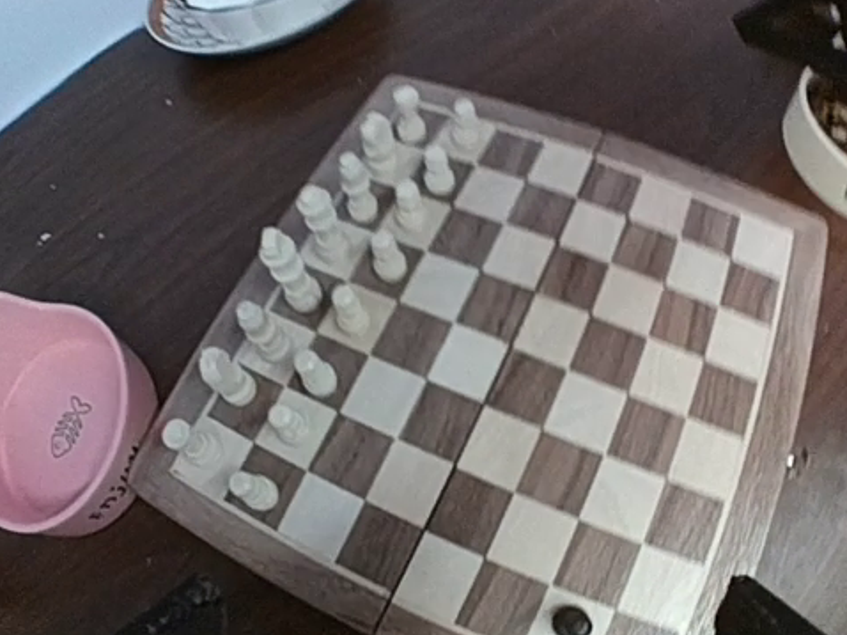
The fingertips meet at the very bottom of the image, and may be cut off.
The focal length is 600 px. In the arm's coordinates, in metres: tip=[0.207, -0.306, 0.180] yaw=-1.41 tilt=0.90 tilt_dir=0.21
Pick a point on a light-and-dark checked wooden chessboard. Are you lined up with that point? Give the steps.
Light-and-dark checked wooden chessboard: pixel (559, 424)
Going straight down, the gripper lands at: (490, 602)
Gap right in the image ~ 0.031 m
Gap up in the image ~ 0.077 m
Image right, in the arm's axes = (cos(yaw), sin(yaw)) = (cos(-1.41), sin(-1.41)) = (0.160, -0.987)
Image up, in the arm's axes = (-sin(yaw), cos(yaw)) = (0.987, 0.160)
Move = gap right * image right + gap up * image up = 0.031 * (0.160, -0.987) + 0.077 * (0.987, 0.160) = (0.081, -0.018) m
Target = tip + move = (0.207, -0.306) + (0.081, -0.018) = (0.288, -0.324) m
Length of the move = sqrt(0.081**2 + (-0.018)**2) = 0.083 m
Lined up (within 0.02 m)? 0.083 >= 0.02, so no
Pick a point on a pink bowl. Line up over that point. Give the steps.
Pink bowl: pixel (46, 423)
Going straight down, the gripper lands at: (490, 602)
Gap right in the image ~ -0.252 m
Gap up in the image ~ 0.071 m
Image right, in the arm's axes = (cos(yaw), sin(yaw)) = (cos(-1.41), sin(-1.41)) = (0.160, -0.987)
Image up, in the arm's axes = (-sin(yaw), cos(yaw)) = (0.987, 0.160)
Move = gap right * image right + gap up * image up = -0.252 * (0.160, -0.987) + 0.071 * (0.987, 0.160) = (0.030, 0.260) m
Target = tip + move = (0.207, -0.306) + (0.030, 0.260) = (0.237, -0.046) m
Length of the move = sqrt(0.030**2 + 0.260**2) = 0.262 m
Already lined up (within 0.02 m)? 0.262 >= 0.02, so no
